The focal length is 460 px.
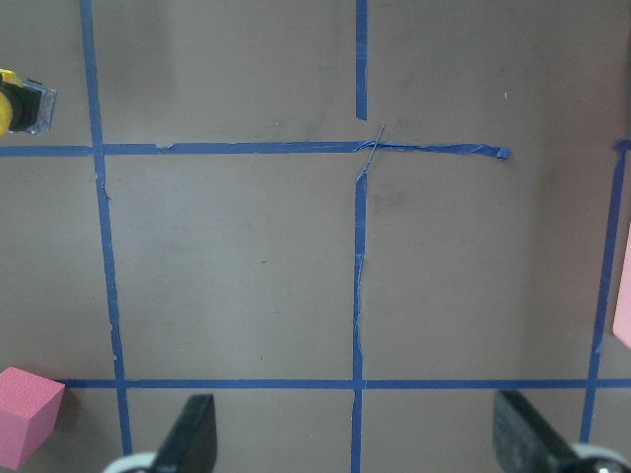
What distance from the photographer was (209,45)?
40.2 cm

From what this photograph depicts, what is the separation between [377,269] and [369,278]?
1.2 cm

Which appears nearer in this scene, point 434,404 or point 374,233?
point 374,233

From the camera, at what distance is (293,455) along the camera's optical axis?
0.481 metres

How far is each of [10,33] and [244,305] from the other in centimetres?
32.3

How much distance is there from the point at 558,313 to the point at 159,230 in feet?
1.291

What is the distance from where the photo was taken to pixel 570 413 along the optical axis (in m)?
0.465

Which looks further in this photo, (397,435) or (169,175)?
(397,435)

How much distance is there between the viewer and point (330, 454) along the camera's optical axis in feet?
1.574

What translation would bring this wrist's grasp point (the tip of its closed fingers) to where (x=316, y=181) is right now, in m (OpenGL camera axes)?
(-0.012, 0.110, -0.263)

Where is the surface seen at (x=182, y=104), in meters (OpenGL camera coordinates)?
(-0.121, 0.120, -0.413)

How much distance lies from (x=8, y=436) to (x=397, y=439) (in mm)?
372

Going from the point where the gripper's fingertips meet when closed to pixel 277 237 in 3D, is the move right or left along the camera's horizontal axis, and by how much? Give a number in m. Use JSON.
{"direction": "left", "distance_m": 0.049}

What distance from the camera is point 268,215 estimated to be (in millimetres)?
431

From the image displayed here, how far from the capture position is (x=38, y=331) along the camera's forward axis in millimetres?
460

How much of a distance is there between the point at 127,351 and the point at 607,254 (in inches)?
18.80

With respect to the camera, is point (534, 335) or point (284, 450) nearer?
point (534, 335)

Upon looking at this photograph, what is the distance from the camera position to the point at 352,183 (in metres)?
0.423

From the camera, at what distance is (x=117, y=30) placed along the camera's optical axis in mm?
401

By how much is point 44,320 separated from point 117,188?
0.158 meters

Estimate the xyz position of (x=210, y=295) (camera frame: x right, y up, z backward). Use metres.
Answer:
(-0.104, -0.056, -0.448)

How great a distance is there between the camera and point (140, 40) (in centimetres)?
40.2

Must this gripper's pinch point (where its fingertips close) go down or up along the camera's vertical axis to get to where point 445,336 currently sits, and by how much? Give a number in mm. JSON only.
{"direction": "down", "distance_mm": 39}

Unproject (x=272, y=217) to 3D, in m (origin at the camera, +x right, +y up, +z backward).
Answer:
(-0.042, 0.020, -0.431)

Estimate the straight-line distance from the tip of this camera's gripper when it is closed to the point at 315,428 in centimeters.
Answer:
34.3
